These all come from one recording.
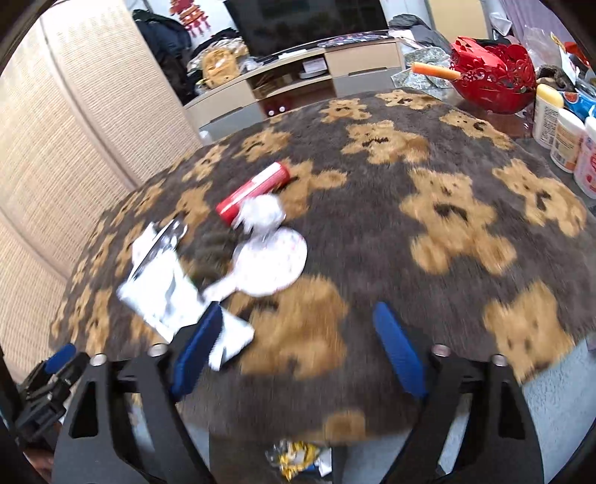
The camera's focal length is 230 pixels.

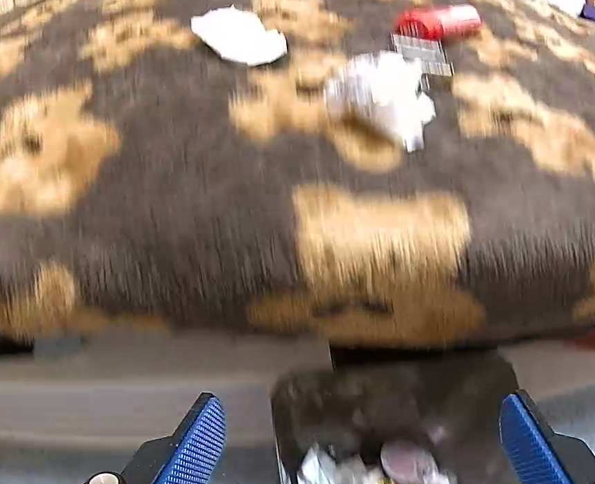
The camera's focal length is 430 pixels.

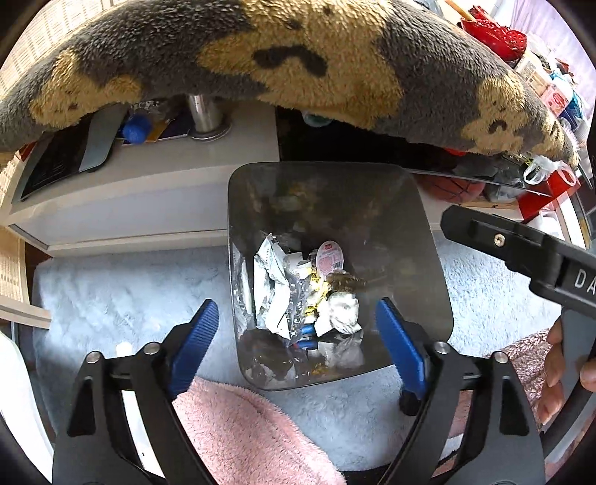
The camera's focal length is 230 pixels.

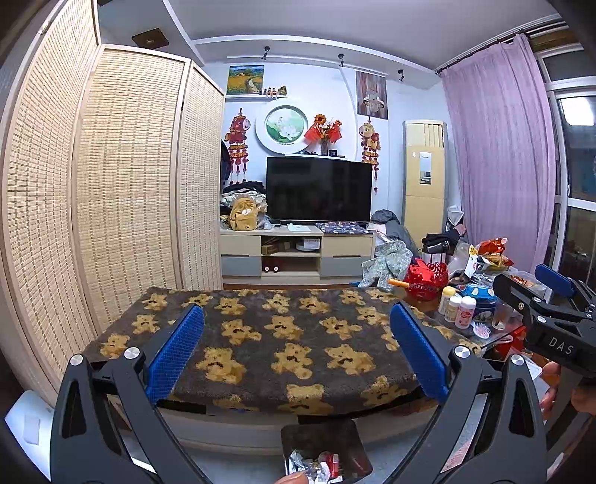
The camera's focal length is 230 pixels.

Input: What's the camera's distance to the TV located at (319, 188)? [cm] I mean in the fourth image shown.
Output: ~223.7 centimeters.
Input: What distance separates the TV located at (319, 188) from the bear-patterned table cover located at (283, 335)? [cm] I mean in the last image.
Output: ~181.6 centimeters.
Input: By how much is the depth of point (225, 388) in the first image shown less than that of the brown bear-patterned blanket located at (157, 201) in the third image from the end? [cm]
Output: 4.2 centimeters.
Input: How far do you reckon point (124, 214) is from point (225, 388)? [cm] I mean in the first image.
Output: ~54.1 centimeters.
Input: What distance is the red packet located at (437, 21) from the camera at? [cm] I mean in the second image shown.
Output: ~30.2 centimeters.
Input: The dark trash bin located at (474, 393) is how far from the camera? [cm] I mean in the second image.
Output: ~28.9 centimeters.
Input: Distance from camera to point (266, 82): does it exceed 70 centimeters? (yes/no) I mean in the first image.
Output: Yes.
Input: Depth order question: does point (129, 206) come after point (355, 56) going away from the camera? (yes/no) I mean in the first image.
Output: No.
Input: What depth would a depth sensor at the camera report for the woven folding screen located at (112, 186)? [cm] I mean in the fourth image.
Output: ~64.8 centimeters.
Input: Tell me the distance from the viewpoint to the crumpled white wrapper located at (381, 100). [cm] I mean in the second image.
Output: ~20.6 centimeters.
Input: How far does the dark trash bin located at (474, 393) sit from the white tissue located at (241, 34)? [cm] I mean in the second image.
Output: ~31.7 centimeters.
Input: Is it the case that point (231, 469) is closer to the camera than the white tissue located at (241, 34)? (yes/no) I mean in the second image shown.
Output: No.
